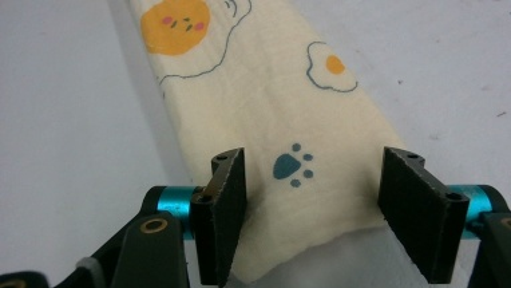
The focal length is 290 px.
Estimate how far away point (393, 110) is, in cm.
12.9
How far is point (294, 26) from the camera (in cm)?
14.4
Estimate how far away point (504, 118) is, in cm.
12.4
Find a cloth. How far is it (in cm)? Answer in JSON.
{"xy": [265, 95], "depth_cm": 12.0}
